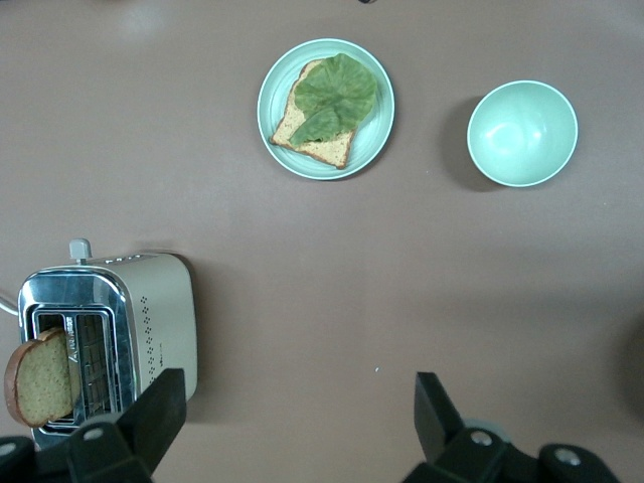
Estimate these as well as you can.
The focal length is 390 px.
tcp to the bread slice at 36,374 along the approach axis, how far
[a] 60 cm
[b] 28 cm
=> b
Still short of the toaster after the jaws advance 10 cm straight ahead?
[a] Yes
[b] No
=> a
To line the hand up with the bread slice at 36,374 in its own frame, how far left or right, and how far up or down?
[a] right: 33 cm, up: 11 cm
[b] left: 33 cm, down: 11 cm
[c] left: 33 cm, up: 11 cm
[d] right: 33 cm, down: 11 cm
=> b
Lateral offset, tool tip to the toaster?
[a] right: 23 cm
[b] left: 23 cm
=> b
